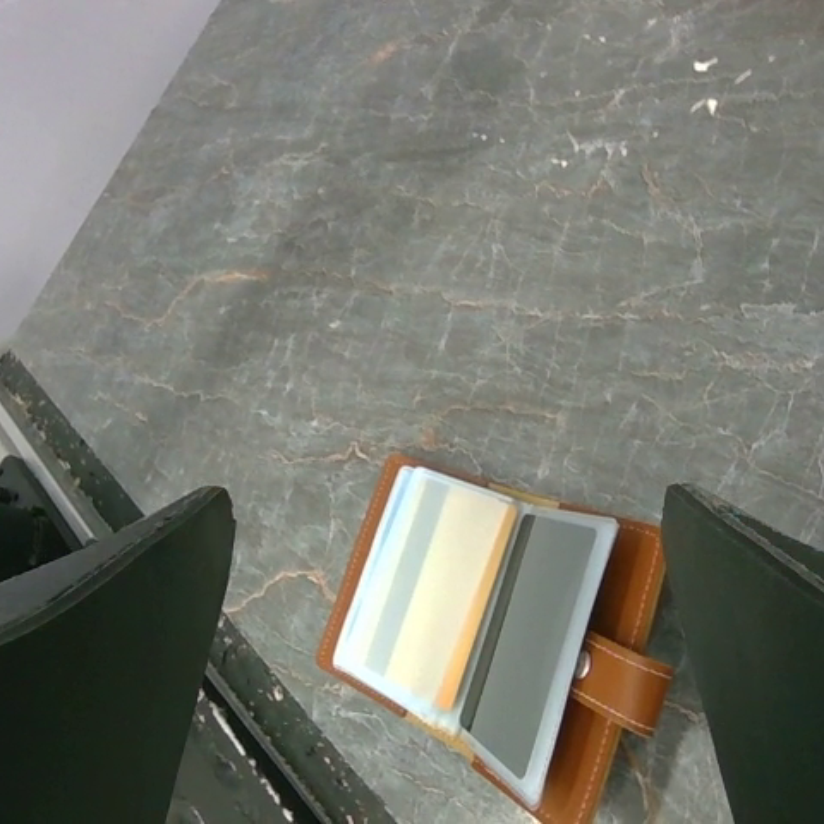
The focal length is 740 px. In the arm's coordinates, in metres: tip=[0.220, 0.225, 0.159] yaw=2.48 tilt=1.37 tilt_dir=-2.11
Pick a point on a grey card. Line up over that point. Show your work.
Grey card: pixel (519, 661)
Where the gripper would land: (644, 600)
Error right in the picture: about -0.051 m
Error up in the picture: about -0.014 m
Picture right, in the arm's axes = (cos(yaw), sin(yaw)) = (cos(2.48), sin(2.48)) = (-0.789, 0.614)
Picture up, in the arm's axes = (-sin(yaw), cos(yaw)) = (-0.614, -0.789)
Move = error right * picture right + error up * picture up = -0.051 * (-0.789, 0.614) + (-0.014) * (-0.614, -0.789) = (0.049, -0.020) m
Goal = tip + move = (0.220, 0.225) + (0.049, -0.020) = (0.269, 0.205) m
Distance to move = sqrt(0.049^2 + (-0.020)^2) = 0.053 m
Already lined up (within 0.02 m)? 0.053 >= 0.02, so no
